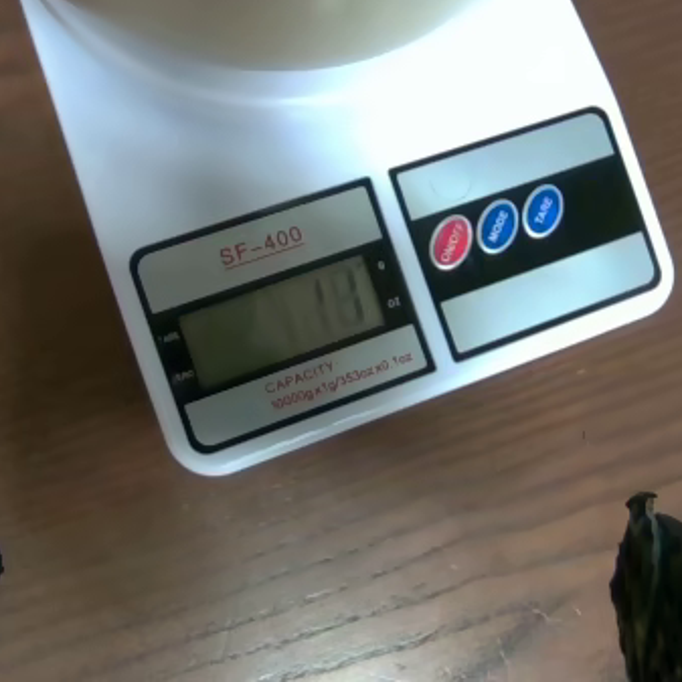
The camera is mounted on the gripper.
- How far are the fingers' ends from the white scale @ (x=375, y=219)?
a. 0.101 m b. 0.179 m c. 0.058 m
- a. 0.101 m
